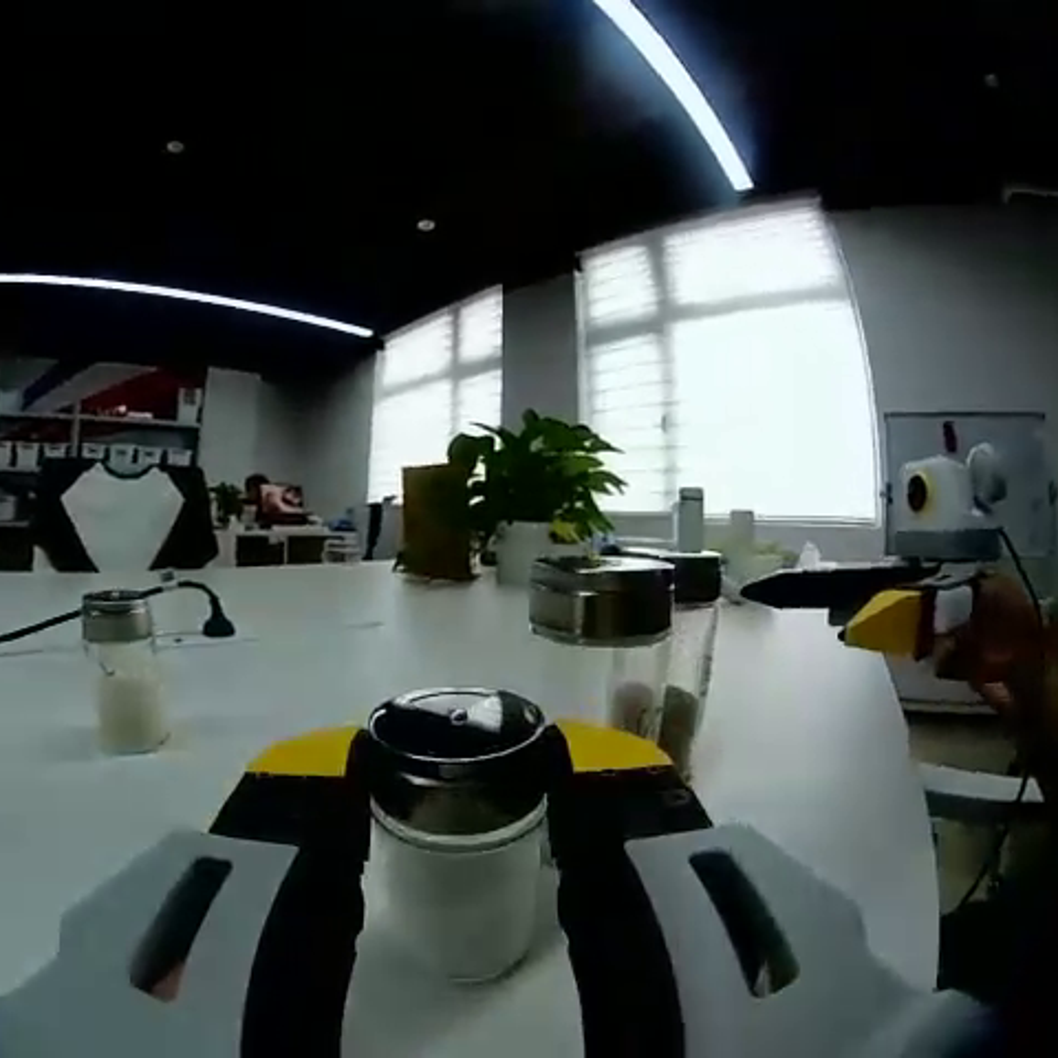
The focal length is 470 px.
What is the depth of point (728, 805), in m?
0.168
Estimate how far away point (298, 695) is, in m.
0.318
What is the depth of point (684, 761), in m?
0.200
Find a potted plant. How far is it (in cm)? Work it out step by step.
Pixel: (538, 474)
Edge pixels: (469, 513), (605, 468)
Span in the image = √((605 - 469)² + (513 - 468)²) = 143 px
True span ≈ 30.2 cm
Depth = focal length × true span / span in the image = 470 × 30.2 / 143 = 99.3 cm
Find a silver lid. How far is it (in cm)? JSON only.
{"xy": [611, 600], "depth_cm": 14.6}
